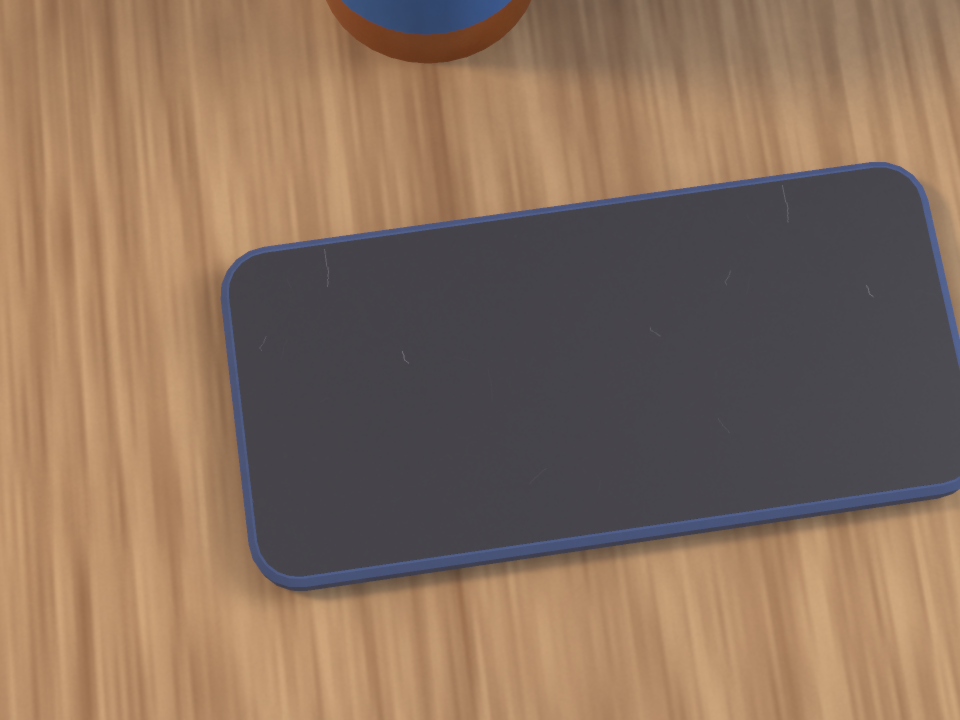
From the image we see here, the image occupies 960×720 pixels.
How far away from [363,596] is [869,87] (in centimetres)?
16.0

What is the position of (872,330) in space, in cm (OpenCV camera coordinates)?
(8.3, -0.6, 39.5)

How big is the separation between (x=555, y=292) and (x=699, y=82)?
6.2 centimetres

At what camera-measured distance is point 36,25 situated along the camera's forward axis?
1.392ft

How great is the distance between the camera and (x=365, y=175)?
16.30 inches

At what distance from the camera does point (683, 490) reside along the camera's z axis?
38.6 cm

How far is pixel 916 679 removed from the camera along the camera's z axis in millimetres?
383

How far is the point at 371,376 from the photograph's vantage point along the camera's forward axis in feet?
1.29

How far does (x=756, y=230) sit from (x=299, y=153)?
102 mm

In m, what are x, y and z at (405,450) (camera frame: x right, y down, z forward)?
(-0.016, 0.019, 0.388)

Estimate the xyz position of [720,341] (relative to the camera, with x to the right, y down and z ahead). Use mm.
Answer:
(51, -4, 395)

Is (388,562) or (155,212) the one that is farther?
(155,212)

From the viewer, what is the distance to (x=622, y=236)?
401 mm

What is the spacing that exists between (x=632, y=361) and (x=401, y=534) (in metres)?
0.06

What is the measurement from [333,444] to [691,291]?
0.271ft

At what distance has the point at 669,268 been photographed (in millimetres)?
399

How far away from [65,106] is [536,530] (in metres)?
0.14

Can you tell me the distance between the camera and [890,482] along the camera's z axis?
0.39m

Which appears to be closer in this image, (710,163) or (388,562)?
(388,562)

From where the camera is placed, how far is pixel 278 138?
0.42m
